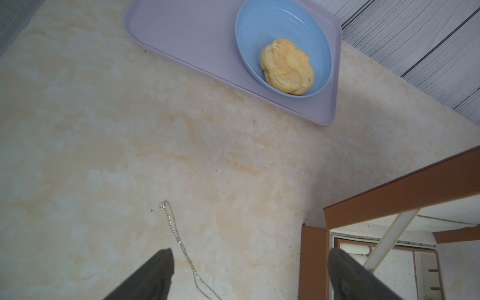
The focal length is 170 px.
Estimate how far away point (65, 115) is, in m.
0.205
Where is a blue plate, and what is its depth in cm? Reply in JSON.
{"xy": [269, 20], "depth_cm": 32.2}
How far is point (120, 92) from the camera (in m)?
0.228
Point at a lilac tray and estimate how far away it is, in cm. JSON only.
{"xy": [185, 30], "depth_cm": 27.1}
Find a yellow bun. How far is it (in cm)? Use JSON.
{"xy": [285, 66], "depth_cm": 27.6}
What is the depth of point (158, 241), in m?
0.210
